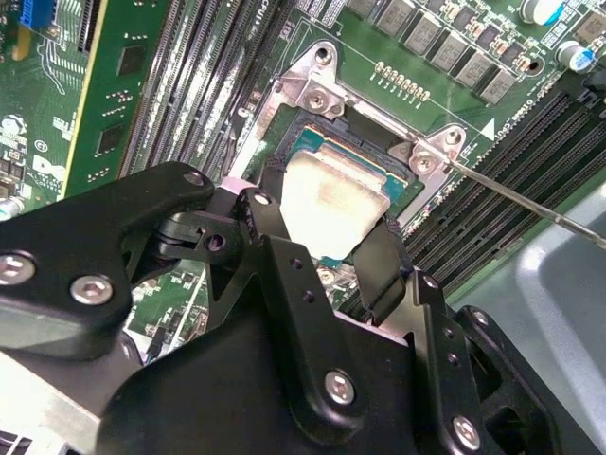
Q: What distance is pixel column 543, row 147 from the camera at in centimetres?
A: Estimated at 13.5 centimetres.
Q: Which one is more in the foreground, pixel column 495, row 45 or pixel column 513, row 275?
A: Pixel column 495, row 45, I think.
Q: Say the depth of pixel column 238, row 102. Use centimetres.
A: Looks like 13.5 centimetres.
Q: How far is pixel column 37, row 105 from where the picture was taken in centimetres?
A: 14.2 centimetres from the camera.
